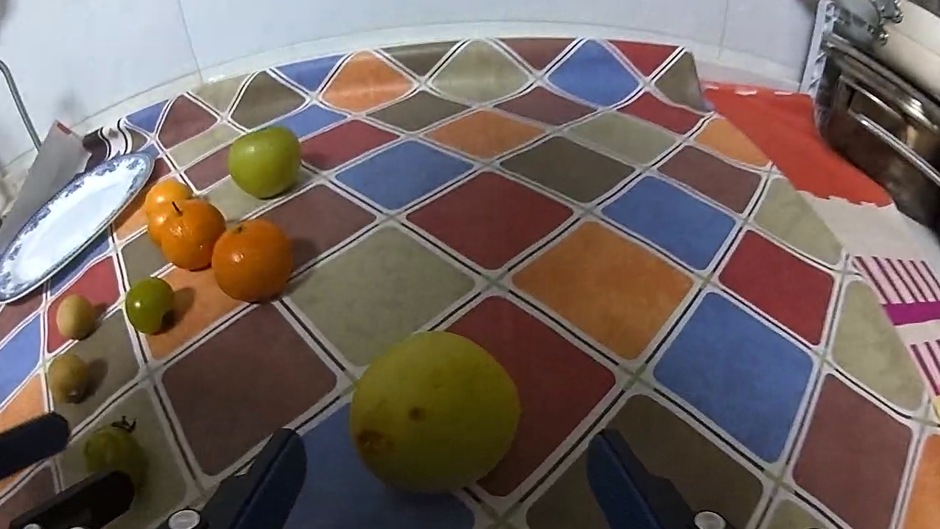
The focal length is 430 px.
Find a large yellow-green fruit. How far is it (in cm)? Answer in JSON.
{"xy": [434, 407], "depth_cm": 10.6}
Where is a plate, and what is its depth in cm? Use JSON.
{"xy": [94, 197], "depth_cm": 31.7}
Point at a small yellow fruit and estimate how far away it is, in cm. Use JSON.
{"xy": [78, 328], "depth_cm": 18.4}
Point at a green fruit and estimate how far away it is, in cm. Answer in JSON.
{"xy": [264, 159], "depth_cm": 23.6}
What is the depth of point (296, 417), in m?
0.156
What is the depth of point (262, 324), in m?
0.189
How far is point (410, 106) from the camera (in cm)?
34.6
